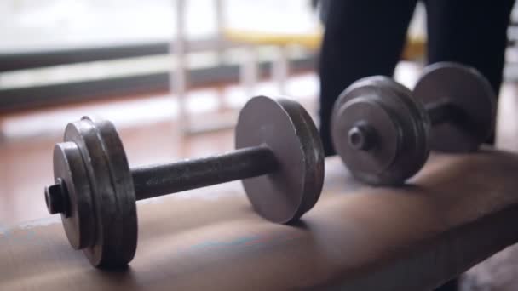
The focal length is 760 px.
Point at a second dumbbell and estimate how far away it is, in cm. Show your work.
Location: (411, 121)
Opposite edges: (335, 145), (493, 95)
Size in the image = sqrt((493 - 335)^2 + (145 - 95)^2) = 166 px
Physical size ≈ 21.3 cm
Distance from the camera = focal length * physical size / size in the image = 760 * 21.3 / 166 = 97.5 cm
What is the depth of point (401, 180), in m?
0.965
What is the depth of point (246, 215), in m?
0.889
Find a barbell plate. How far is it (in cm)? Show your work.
Location: (107, 192)
Opposite edges: (92, 119), (121, 265)
Size in the image = sqrt((121 - 92)^2 + (265 - 119)^2) = 149 px
Physical size ≈ 13.8 cm
Distance from the camera = focal length * physical size / size in the image = 760 * 13.8 / 149 = 70.4 cm
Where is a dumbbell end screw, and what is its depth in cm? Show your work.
Location: (56, 198)
Opposite edges: (56, 213), (59, 179)
Size in the image = sqrt((59 - 56)^2 + (213 - 179)^2) = 34 px
Physical size ≈ 3.3 cm
Distance from the camera = focal length * physical size / size in the image = 760 * 3.3 / 34 = 73.8 cm
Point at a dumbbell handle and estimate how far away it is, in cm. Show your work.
Location: (203, 172)
Opposite edges: (135, 184), (276, 158)
Size in the image = sqrt((276 - 135)^2 + (184 - 158)^2) = 143 px
Physical size ≈ 15.4 cm
Distance from the camera = focal length * physical size / size in the image = 760 * 15.4 / 143 = 81.8 cm
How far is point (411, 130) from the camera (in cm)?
92.4
